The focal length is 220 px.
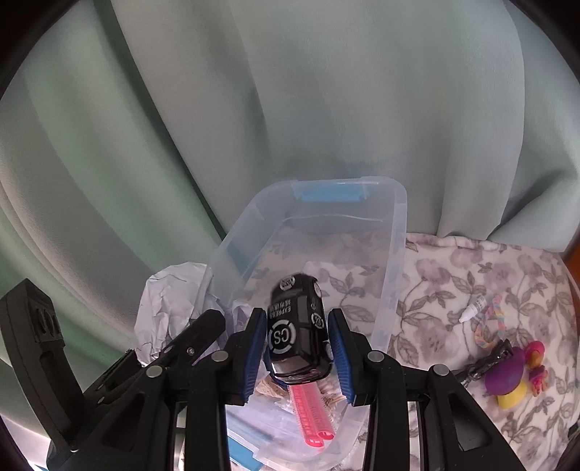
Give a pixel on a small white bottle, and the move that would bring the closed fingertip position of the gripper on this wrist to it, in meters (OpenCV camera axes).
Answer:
[471, 312], offset (0.249, 0.043, 0.102)

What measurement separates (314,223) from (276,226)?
6.0cm

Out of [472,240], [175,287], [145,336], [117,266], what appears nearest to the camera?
[145,336]

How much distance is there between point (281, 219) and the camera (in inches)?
13.70

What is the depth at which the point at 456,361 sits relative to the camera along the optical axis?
0.212 m

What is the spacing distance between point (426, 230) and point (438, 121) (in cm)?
20.3

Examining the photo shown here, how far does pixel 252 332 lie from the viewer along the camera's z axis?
0.094 m

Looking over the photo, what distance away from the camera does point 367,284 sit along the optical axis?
0.346 metres

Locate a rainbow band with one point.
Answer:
(489, 322)

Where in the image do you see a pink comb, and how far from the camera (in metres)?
(312, 409), 0.147 metres

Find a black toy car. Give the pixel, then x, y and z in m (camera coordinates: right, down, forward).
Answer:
(295, 333), at (0.001, 0.037, 0.099)

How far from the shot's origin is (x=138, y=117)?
7.42 inches

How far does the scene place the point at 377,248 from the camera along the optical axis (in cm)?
38.2

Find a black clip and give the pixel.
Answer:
(486, 362)

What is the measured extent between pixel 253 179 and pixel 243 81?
15.5 centimetres

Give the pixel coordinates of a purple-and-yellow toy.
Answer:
(508, 377)

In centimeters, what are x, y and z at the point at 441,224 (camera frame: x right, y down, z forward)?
(23.7, -4.9, 29.8)

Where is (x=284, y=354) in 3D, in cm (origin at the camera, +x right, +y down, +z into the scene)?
(-0.4, 4.6, 9.6)

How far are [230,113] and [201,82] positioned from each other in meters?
0.064

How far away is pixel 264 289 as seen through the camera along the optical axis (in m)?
0.407

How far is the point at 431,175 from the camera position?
0.841ft

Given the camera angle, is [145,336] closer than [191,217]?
Yes

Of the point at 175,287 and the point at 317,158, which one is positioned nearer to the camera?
the point at 175,287
